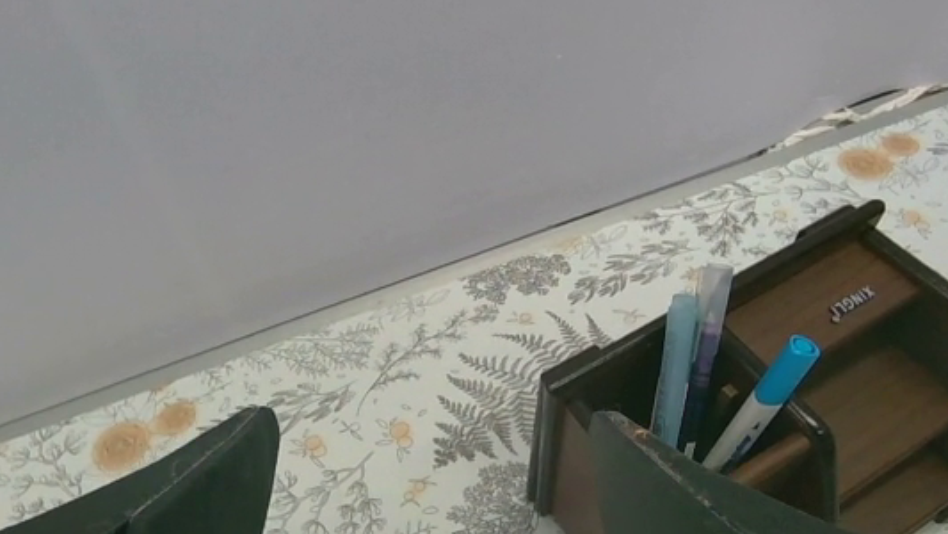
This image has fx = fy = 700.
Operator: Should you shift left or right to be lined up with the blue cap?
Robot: right
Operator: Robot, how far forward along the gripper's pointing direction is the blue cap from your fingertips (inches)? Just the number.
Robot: 3.4
